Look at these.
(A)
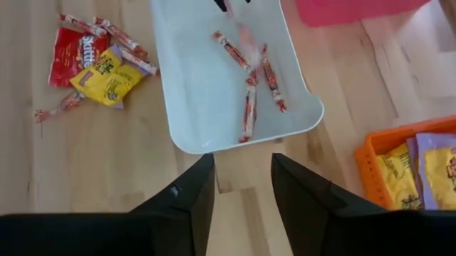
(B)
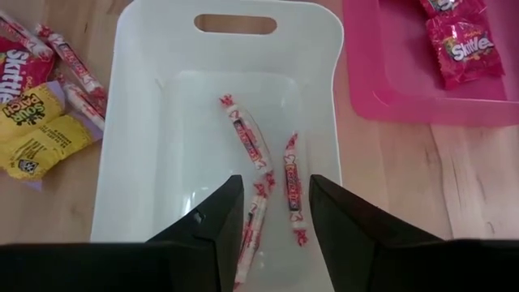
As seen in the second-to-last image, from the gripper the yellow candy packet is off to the left.
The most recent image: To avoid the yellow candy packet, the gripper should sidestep right.
